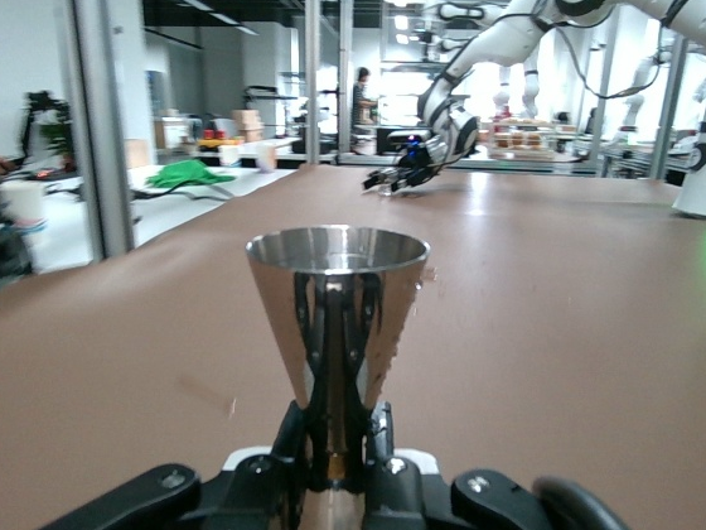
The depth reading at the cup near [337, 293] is eleven centimetres.
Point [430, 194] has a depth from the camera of one hundred nineteen centimetres.
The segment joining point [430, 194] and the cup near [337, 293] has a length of one hundred eleven centimetres.
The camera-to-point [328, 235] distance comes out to fifteen centimetres.
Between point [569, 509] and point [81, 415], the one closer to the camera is point [569, 509].
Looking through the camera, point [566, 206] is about one hundred seven centimetres away.
